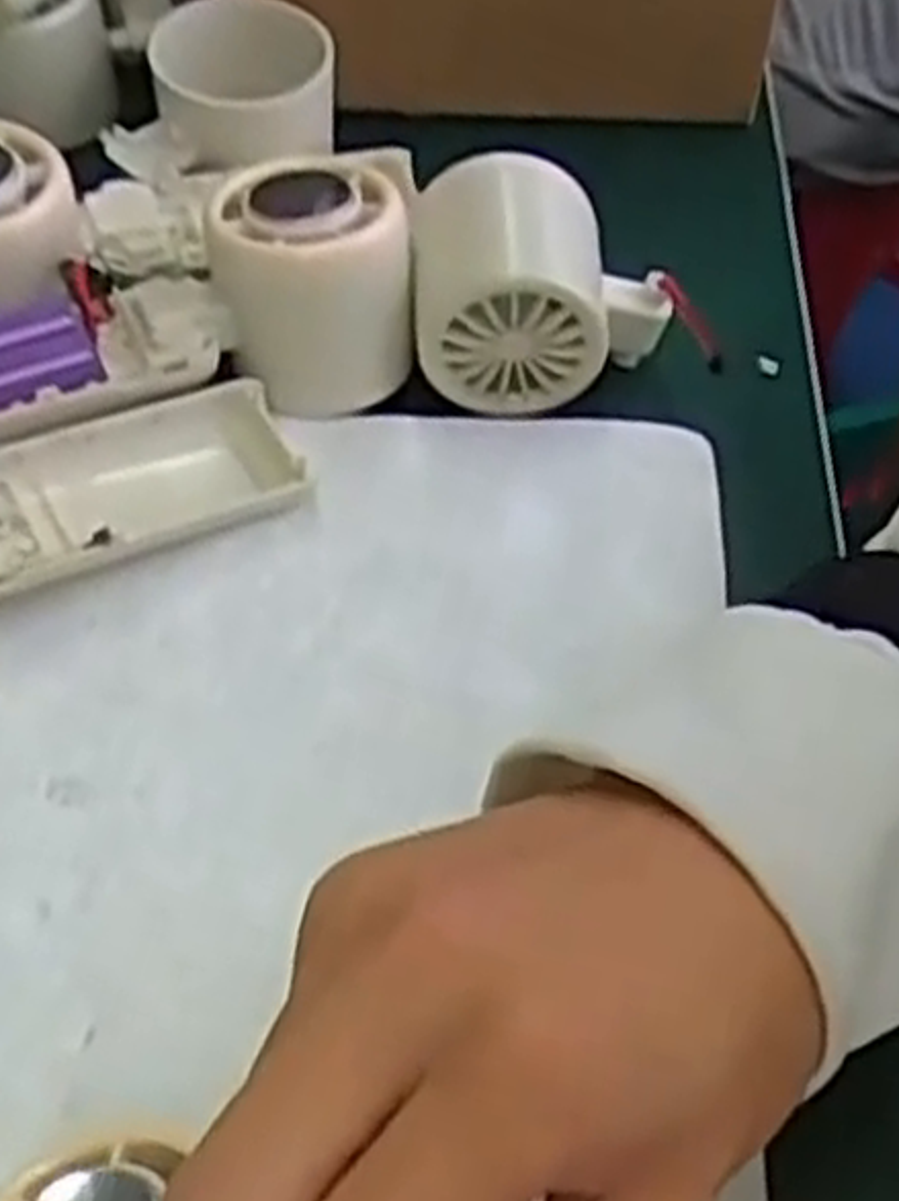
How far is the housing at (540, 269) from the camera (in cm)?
45.5
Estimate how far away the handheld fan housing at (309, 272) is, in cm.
44.6
